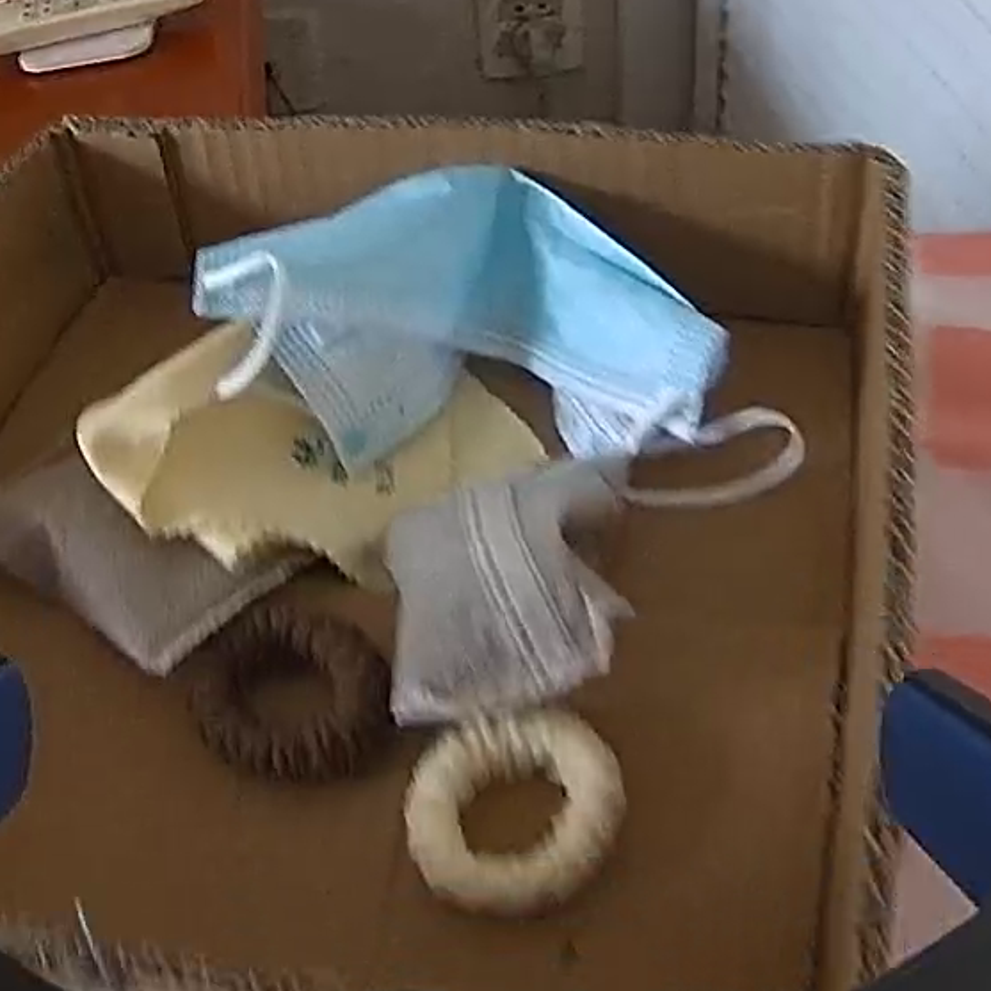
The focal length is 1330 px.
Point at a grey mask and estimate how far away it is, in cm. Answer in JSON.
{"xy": [499, 598], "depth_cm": 27.1}
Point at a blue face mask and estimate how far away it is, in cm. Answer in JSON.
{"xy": [454, 305], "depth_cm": 35.6}
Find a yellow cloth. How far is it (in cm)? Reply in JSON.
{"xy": [276, 474], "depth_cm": 33.0}
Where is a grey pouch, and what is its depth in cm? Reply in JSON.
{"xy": [107, 563], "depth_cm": 30.0}
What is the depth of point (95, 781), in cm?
28.4
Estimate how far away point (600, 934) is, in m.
0.25
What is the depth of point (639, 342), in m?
0.33
